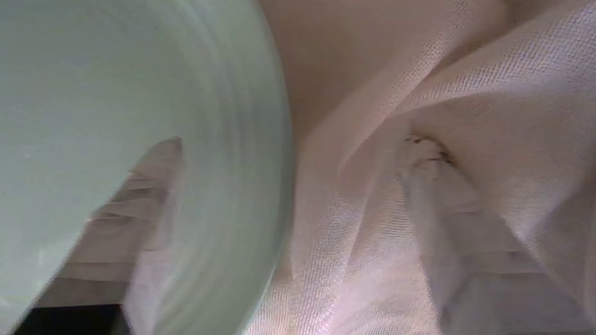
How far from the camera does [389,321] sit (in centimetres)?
14.3

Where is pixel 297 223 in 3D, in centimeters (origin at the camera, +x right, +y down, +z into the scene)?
(-0.1, 1.9, 14.0)

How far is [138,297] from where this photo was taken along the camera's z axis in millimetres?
78

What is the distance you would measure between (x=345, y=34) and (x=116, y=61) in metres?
0.080

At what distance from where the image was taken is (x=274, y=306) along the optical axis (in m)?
0.146

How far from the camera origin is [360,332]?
14.6 cm

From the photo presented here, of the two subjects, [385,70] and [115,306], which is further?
[385,70]

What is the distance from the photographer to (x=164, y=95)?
144 mm

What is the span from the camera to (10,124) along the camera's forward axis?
14.6 centimetres

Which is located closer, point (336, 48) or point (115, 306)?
point (115, 306)

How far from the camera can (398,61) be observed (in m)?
0.128

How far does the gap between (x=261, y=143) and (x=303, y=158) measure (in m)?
0.015

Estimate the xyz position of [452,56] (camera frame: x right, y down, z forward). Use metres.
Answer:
(0.045, -0.032, 0.126)

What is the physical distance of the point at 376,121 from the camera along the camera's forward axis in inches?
5.13

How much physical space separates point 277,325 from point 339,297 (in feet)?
0.079

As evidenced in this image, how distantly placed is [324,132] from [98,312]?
8.9 centimetres

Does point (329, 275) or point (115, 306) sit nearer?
point (115, 306)

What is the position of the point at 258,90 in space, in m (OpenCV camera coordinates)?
(-0.014, -0.026, 0.137)

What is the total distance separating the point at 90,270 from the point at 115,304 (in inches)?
0.48

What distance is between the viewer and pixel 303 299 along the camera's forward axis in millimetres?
142
